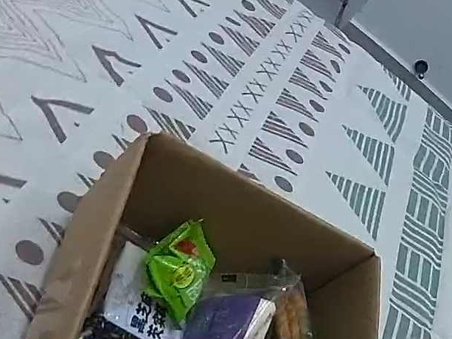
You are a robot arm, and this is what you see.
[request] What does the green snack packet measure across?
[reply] 4.1 centimeters
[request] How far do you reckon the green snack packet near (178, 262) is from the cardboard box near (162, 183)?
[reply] 4.3 centimeters
